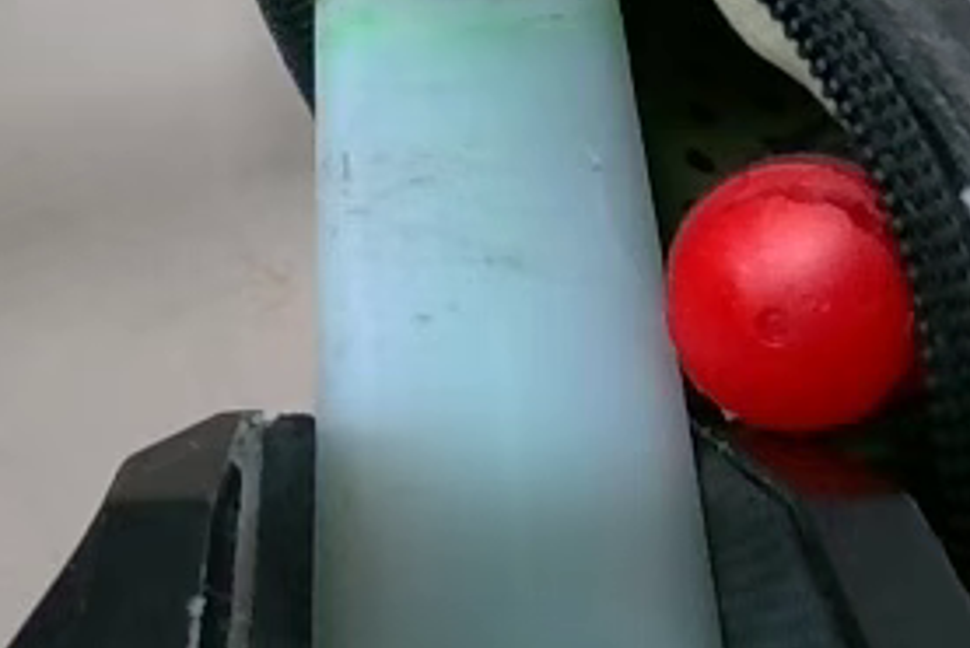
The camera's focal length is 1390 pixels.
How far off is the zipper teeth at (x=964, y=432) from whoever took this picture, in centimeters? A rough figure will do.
About 9 centimetres.
